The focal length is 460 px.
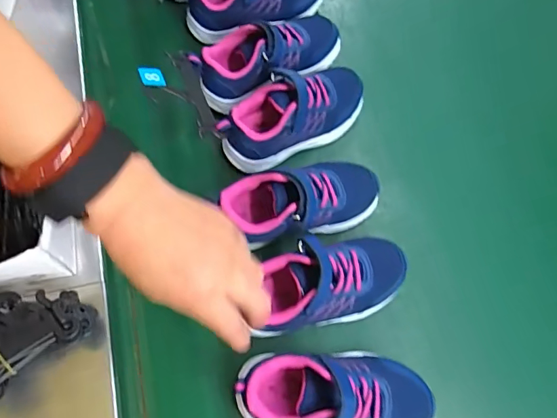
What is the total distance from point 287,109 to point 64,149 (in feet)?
0.817

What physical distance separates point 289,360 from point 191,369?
0.100m

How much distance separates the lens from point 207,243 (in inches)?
11.27

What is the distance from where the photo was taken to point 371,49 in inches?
22.52

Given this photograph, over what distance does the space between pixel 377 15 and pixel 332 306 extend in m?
0.391

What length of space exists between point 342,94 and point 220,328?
306 mm

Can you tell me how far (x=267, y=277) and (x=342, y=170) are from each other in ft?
0.442

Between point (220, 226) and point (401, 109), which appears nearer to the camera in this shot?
point (220, 226)

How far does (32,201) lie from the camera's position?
10.17 inches

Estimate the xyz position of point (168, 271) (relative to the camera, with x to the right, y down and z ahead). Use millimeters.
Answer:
(-67, 38, 278)

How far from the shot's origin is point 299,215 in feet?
1.357

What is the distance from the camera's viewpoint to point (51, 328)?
37.8cm

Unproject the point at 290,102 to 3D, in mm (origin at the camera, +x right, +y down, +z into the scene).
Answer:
(12, -107, 460)

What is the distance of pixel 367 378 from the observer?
1.279ft

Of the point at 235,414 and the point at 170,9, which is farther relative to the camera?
the point at 170,9

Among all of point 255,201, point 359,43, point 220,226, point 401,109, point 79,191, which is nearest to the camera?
point 79,191

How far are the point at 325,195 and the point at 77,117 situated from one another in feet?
0.803

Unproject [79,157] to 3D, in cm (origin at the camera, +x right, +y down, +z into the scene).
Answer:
(-11.3, -2.9, 25.9)

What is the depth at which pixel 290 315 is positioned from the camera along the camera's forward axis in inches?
15.80

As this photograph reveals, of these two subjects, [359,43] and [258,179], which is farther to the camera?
[359,43]

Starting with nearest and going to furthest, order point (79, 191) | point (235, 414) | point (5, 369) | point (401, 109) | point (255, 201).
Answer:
point (79, 191)
point (5, 369)
point (235, 414)
point (255, 201)
point (401, 109)

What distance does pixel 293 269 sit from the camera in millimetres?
413

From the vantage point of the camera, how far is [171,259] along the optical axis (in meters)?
0.277
